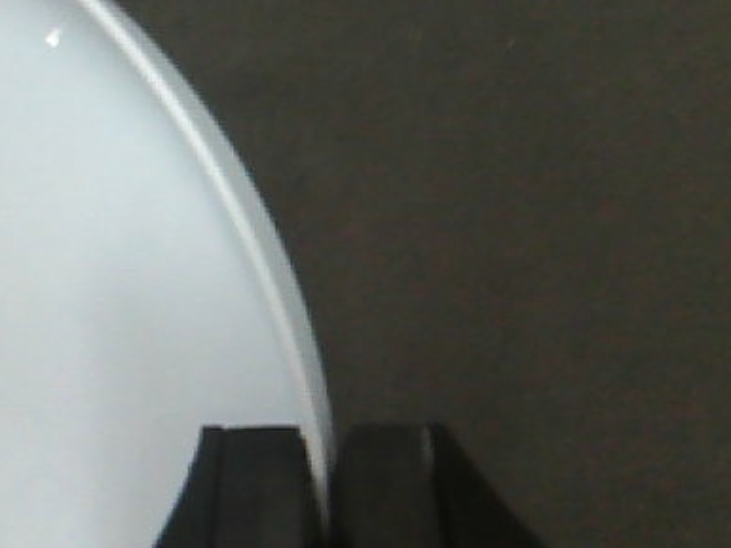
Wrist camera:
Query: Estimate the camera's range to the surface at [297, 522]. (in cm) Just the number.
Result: 9.3
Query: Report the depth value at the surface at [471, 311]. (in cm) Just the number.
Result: 39.3
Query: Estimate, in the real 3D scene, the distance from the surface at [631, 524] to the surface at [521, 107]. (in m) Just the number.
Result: 0.203
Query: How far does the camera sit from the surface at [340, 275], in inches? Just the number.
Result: 15.9
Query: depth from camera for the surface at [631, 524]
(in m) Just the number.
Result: 0.344
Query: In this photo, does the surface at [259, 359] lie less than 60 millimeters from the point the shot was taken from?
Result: No
